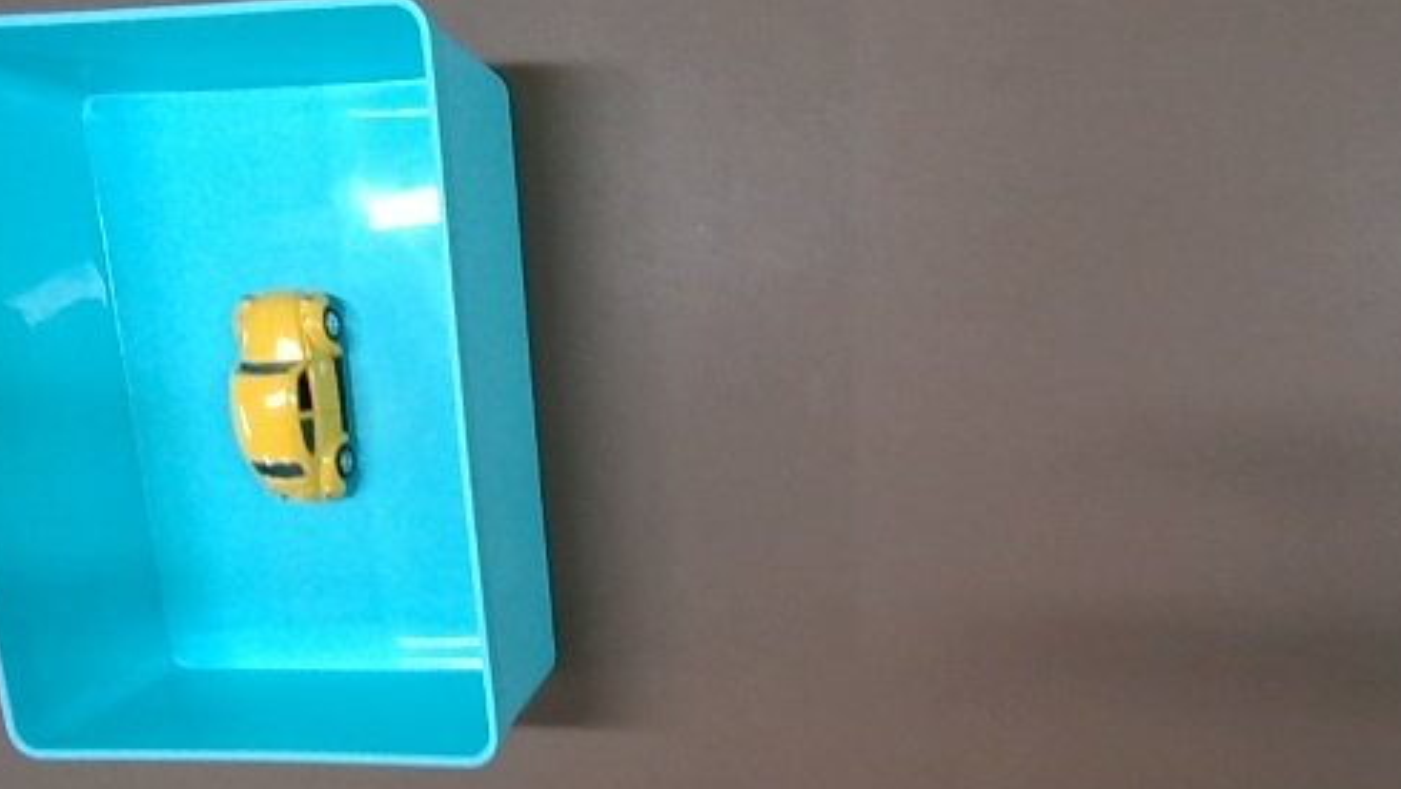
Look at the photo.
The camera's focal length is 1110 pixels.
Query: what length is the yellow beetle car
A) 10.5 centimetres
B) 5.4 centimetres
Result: A) 10.5 centimetres
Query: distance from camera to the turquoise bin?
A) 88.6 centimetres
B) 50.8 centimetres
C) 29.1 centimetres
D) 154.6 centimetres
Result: B) 50.8 centimetres
